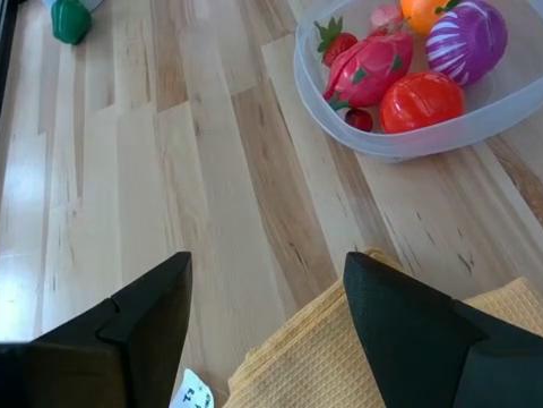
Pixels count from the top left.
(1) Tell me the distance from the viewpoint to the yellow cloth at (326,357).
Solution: 0.212 meters
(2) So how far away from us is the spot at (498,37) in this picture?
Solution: 0.260 meters
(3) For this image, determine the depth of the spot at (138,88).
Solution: 0.421 meters
